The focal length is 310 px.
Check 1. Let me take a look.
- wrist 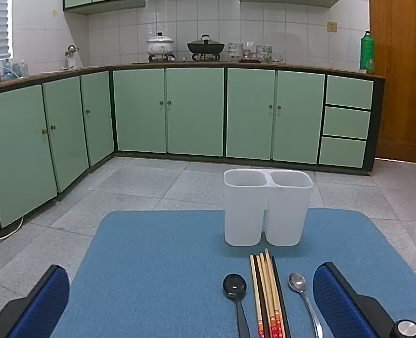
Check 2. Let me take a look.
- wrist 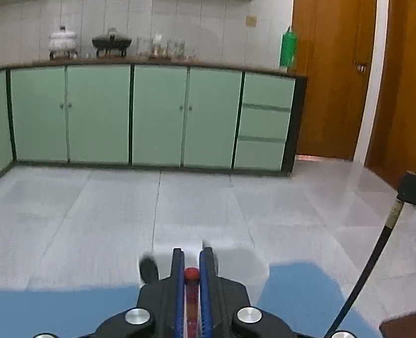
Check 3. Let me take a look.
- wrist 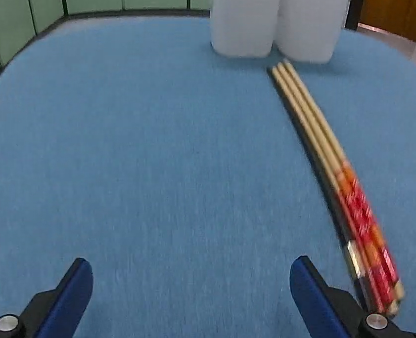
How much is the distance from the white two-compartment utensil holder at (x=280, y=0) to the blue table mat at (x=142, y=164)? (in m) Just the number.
0.22
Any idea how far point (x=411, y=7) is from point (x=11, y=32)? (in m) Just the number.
3.10
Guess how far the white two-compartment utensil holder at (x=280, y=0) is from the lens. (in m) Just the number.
0.27
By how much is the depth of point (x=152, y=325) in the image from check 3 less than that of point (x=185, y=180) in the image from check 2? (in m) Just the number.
1.92
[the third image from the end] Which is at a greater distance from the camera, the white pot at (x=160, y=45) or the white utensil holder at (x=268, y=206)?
white pot
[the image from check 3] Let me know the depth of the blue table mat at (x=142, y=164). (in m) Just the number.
0.19
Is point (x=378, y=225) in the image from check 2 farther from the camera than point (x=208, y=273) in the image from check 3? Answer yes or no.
yes
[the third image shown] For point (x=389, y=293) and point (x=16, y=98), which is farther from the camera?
point (x=16, y=98)
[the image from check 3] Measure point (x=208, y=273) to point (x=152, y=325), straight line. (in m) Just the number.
0.04
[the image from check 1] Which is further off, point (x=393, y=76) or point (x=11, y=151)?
point (x=393, y=76)
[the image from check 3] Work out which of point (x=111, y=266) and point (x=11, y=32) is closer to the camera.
point (x=111, y=266)
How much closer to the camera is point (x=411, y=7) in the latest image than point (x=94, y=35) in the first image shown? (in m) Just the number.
0.71
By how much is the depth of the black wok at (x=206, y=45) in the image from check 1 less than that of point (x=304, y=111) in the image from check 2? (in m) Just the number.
0.37
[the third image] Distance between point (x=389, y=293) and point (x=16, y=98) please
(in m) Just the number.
0.33
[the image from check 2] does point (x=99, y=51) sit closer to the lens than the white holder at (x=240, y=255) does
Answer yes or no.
no
